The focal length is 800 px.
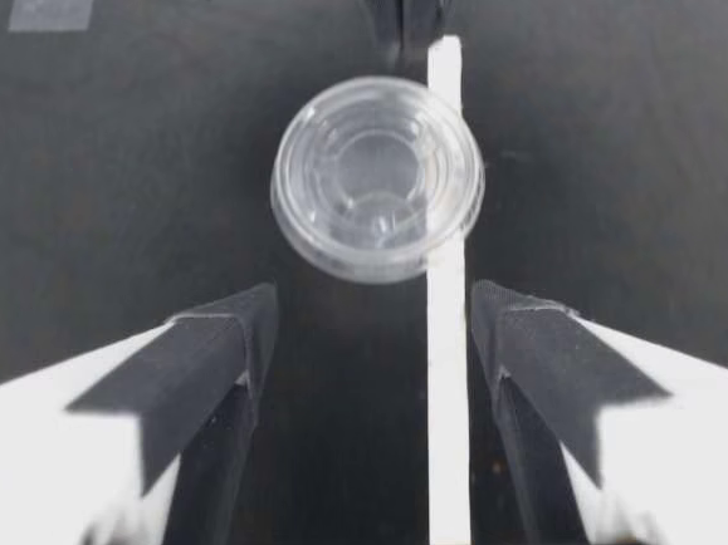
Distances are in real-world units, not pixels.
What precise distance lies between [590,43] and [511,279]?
0.234 feet

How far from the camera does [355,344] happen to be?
7.47 inches

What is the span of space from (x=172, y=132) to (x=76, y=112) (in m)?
0.027

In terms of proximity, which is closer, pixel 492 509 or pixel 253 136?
pixel 492 509

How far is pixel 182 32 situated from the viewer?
0.220 m

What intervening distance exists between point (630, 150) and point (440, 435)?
8.7cm

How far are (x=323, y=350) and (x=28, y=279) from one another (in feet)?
0.248

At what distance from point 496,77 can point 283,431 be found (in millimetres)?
107

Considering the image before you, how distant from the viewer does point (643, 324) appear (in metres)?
0.188

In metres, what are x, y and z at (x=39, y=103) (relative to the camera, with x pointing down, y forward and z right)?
(-0.045, 0.215, -0.086)

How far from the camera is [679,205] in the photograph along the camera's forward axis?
19.7 cm

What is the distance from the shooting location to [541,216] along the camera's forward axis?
19.8 cm

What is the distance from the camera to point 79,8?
225 millimetres

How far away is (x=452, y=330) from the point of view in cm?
19.0

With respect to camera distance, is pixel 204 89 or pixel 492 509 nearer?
pixel 492 509

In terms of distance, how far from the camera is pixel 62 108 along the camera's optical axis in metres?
0.214

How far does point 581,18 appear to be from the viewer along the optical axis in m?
0.216

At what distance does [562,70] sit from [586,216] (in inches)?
1.66

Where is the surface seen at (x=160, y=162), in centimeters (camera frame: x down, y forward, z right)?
(-2.8, 20.8, -5.2)

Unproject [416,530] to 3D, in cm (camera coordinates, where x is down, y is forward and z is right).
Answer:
(5.7, 17.6, 1.2)
